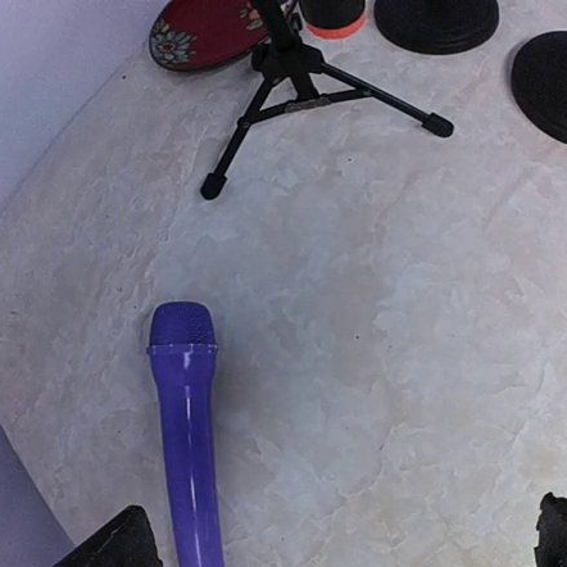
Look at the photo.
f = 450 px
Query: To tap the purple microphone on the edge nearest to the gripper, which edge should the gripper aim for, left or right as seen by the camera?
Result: right
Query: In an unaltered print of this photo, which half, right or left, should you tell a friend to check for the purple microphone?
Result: left
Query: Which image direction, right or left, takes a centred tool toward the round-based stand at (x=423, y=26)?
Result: right
